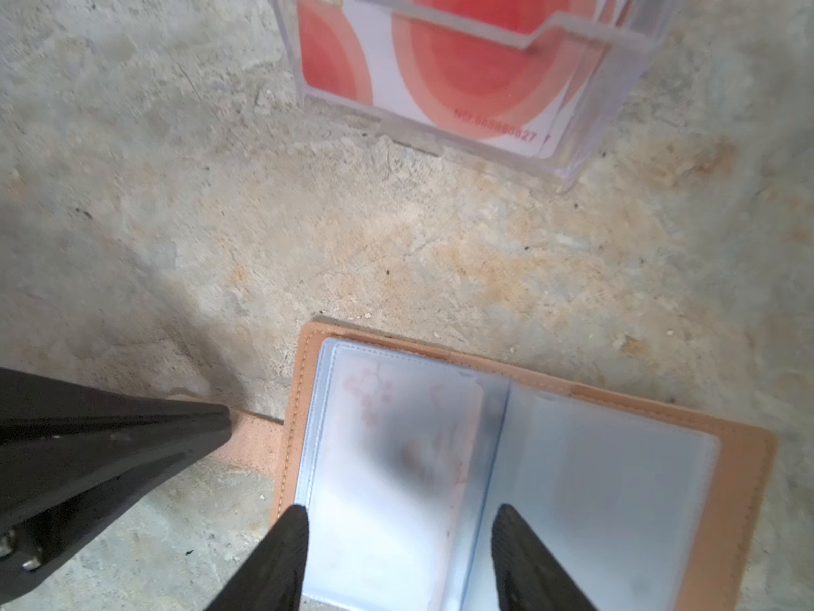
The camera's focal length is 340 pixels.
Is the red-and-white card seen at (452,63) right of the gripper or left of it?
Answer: right
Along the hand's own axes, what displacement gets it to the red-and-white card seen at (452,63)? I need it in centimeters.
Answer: Using the gripper's own axes, the move from the fingertips to the red-and-white card seen at (452,63) is 1.5 cm right, 10.7 cm up and 6.0 cm forward.
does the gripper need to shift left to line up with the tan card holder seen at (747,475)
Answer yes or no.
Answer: no
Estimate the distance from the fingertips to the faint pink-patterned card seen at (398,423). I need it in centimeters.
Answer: About 3.8 cm from the faint pink-patterned card seen at (398,423).
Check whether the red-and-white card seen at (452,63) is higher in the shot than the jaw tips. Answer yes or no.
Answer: Yes.
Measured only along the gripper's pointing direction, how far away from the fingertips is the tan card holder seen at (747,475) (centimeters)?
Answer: Estimated 1.8 cm.
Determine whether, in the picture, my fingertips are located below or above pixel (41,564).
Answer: The fingertips appear above pixel (41,564) in the picture.
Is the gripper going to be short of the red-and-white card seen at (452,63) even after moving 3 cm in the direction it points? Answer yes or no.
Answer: yes
